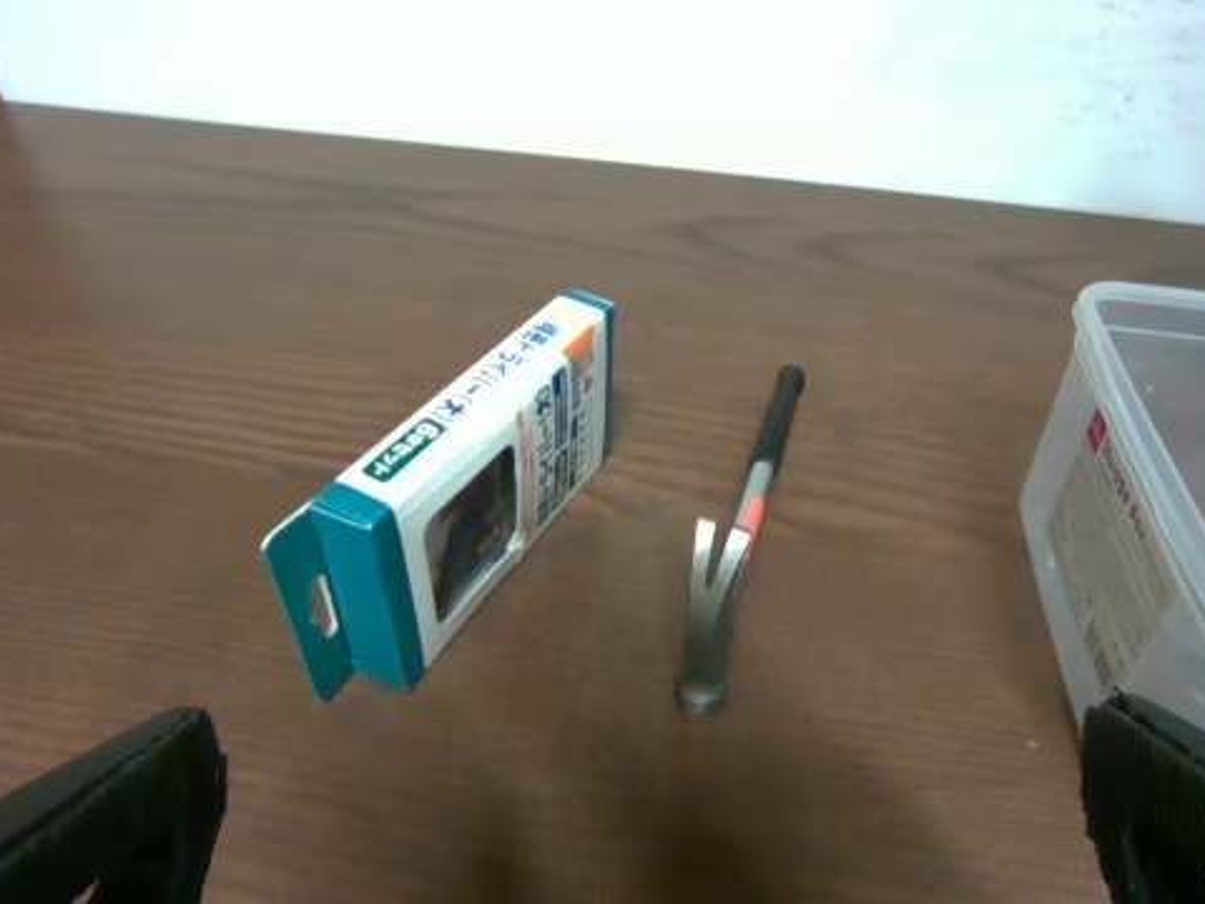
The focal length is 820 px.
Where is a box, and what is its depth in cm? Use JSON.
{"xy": [390, 556], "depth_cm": 22.4}
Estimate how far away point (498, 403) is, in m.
0.255
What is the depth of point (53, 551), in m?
0.296
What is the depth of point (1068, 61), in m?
0.521
